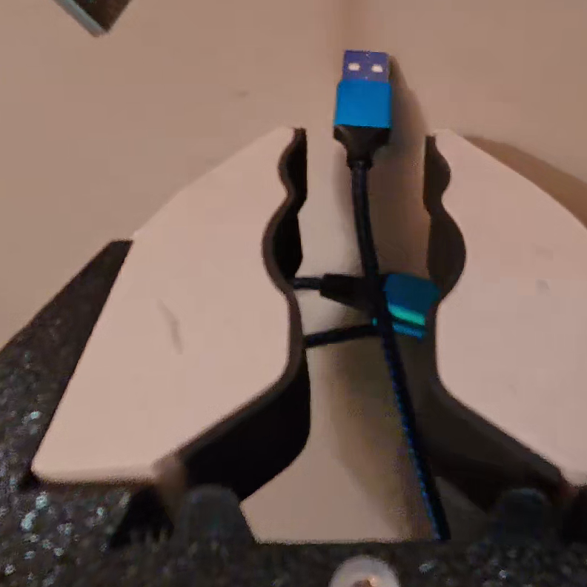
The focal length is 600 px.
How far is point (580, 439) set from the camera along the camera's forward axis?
0.07 m

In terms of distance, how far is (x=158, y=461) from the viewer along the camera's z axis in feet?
0.23

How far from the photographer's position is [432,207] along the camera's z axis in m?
0.10

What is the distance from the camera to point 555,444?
6.5cm

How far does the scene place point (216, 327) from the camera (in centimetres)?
8.2

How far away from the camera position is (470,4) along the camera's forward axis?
13.6 centimetres

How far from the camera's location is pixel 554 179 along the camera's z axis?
5.25 inches
